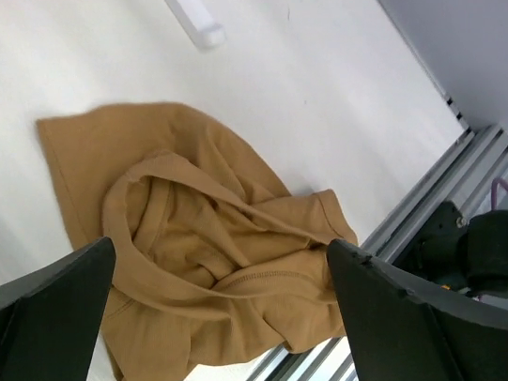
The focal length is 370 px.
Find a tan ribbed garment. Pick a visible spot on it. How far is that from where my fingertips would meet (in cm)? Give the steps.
Where the fingertips would meet: at (223, 248), depth ≈ 14.9 cm
Tan ribbed garment: at (222, 280), depth ≈ 35.2 cm
Forward = object depth - fingertip depth = 35.2 - 14.9 = 20.3 cm
Right of the fingertips ≈ -0.4 cm
Down from the fingertips ≈ 5.6 cm
Total distance = √(forward² + right² + down²) = √(20.3² + (-0.4)² + 5.6²) = 21.1 cm
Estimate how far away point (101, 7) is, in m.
0.395
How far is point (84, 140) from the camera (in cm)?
35.1
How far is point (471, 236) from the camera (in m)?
0.403
